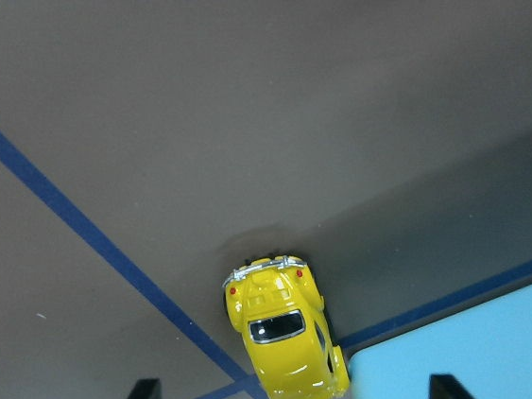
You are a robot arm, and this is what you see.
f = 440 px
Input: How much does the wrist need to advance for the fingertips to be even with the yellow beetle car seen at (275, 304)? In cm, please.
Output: Roughly 4.4 cm.
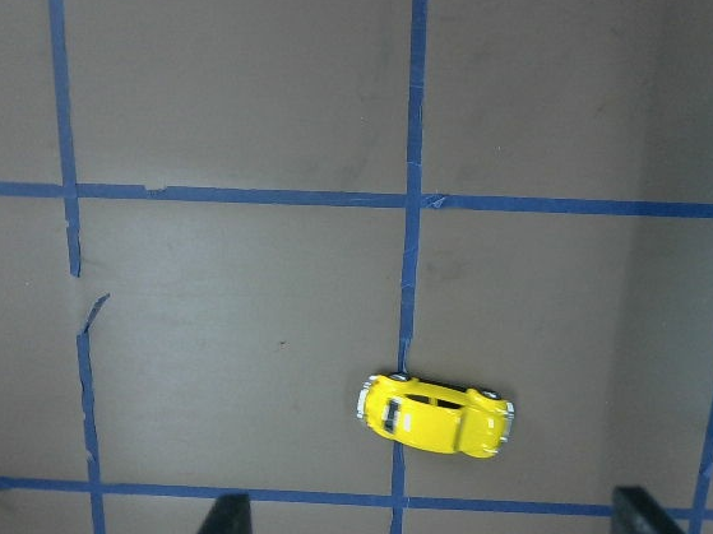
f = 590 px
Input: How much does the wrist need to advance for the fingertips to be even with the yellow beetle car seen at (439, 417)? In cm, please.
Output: Roughly 26.1 cm.
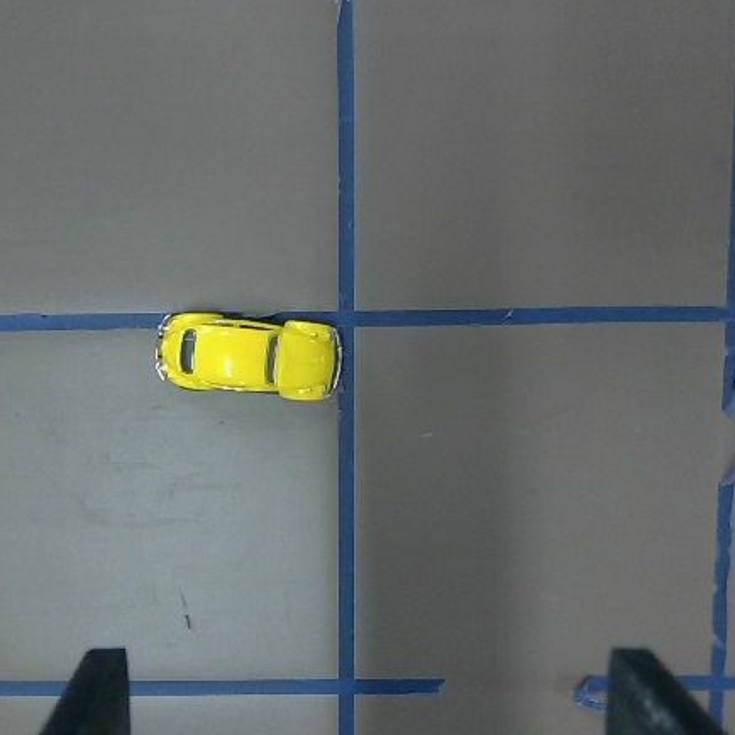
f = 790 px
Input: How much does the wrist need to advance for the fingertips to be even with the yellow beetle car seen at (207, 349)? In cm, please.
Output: Roughly 30.6 cm.
